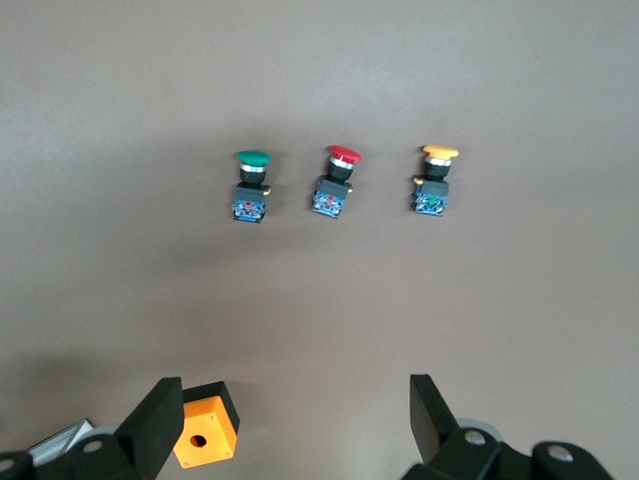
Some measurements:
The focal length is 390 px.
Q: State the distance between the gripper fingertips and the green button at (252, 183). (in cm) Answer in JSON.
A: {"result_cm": 30.9}
